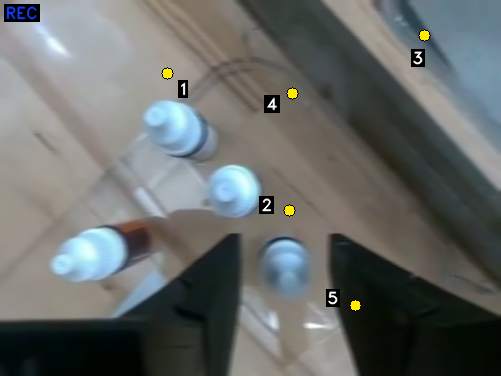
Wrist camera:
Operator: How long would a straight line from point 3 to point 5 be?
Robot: 11.8 centimeters
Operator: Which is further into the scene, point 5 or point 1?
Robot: point 1
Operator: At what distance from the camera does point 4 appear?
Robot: 14.4 centimeters
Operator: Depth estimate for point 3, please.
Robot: 13.9 centimeters
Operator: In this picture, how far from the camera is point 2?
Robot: 14.6 centimeters
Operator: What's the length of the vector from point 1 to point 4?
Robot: 5.6 centimeters
